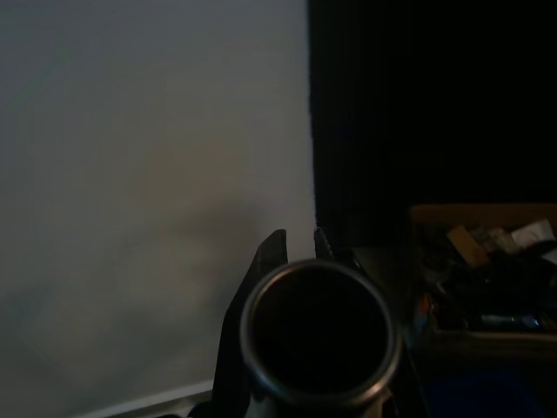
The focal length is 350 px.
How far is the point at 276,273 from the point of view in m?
0.067

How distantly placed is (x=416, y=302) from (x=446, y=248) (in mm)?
130

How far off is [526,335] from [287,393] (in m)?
0.626

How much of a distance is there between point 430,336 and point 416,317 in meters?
0.048

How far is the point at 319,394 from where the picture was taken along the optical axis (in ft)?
0.211

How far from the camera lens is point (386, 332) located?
6.5 centimetres

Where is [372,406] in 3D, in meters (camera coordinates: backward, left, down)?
(-0.062, -0.017, 0.035)

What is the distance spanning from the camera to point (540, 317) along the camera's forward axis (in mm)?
541

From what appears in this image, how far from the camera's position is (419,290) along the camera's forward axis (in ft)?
2.103

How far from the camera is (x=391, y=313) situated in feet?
0.214

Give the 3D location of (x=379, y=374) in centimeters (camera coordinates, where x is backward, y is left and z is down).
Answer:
(-6.4, -1.8, 3.0)

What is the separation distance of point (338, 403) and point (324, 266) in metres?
0.024

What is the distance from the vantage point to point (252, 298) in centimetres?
6.8

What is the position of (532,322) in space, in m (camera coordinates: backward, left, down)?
(-0.548, -0.400, 0.179)

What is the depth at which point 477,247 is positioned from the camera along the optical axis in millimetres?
653

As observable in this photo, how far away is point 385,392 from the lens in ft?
0.205
